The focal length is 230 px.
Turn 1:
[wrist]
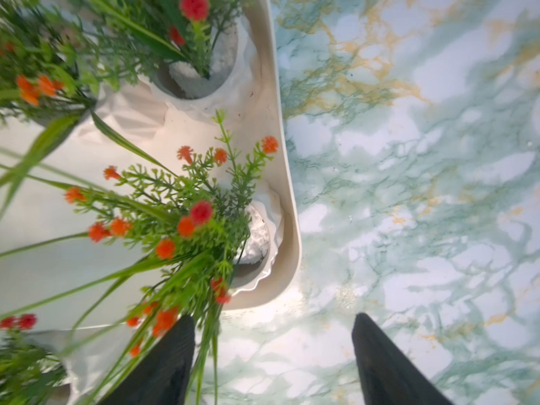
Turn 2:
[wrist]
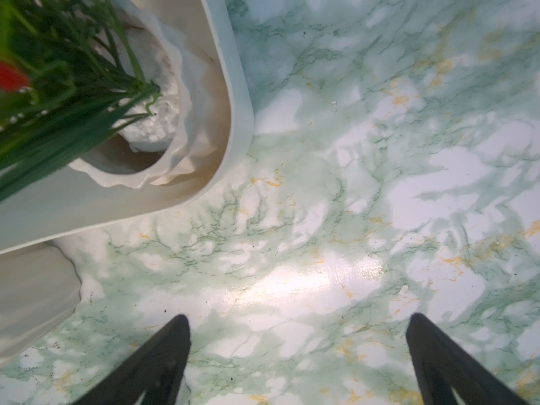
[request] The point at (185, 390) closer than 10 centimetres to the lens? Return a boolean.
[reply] false
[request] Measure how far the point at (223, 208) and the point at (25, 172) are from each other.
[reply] Roughly 13.4 centimetres.
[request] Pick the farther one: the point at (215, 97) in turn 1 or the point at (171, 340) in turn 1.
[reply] The point at (215, 97) in turn 1 is further.
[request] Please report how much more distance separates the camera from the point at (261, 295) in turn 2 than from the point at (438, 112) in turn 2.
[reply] 5.3 centimetres, approximately.
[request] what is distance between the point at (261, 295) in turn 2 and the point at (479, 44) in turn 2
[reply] 26.7 centimetres
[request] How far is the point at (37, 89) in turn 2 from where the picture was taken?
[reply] 7.7 centimetres or so.
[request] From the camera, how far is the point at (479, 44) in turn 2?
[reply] 15.6 centimetres, roughly.
